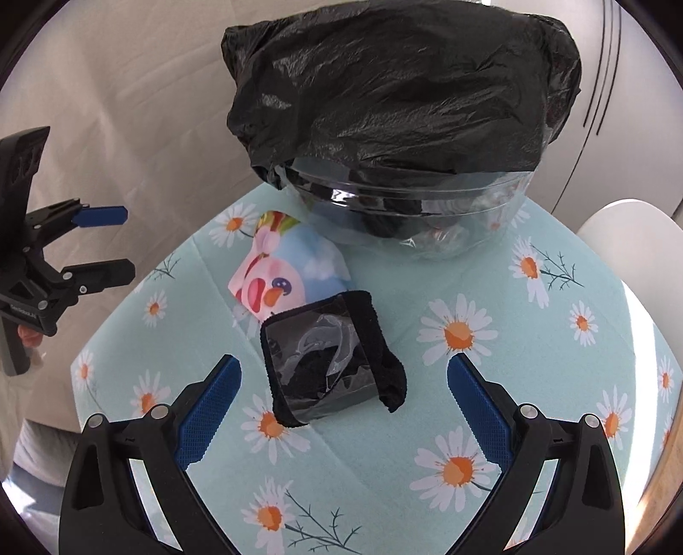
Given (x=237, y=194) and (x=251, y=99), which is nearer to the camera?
(x=251, y=99)

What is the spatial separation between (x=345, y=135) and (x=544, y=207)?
132.0 cm

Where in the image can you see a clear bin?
[427,222]

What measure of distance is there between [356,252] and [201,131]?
37.6 centimetres

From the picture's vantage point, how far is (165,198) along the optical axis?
38.7cm

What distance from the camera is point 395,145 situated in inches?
3.61

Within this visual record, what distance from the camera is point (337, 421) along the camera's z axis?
158mm

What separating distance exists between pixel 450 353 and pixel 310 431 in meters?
0.11

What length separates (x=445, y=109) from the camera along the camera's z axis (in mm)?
77

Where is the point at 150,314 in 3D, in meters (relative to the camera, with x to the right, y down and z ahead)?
(-0.201, 0.033, 0.225)

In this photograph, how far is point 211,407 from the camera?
0.08 metres

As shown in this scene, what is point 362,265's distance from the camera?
215 mm

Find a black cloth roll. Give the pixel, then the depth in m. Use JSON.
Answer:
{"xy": [329, 359], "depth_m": 0.129}

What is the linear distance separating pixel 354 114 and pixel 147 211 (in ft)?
1.52

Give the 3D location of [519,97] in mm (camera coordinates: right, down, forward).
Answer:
(69, -72, 64)

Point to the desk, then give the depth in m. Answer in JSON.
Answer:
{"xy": [534, 384], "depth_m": 0.143}

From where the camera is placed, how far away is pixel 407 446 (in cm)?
14.3

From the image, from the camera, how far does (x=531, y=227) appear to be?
0.21 meters

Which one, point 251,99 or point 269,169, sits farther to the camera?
point 269,169

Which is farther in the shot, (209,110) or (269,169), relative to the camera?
(209,110)

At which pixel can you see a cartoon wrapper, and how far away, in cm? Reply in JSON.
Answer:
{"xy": [290, 269], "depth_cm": 18.1}

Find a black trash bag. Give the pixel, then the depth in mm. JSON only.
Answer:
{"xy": [406, 86], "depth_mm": 74}
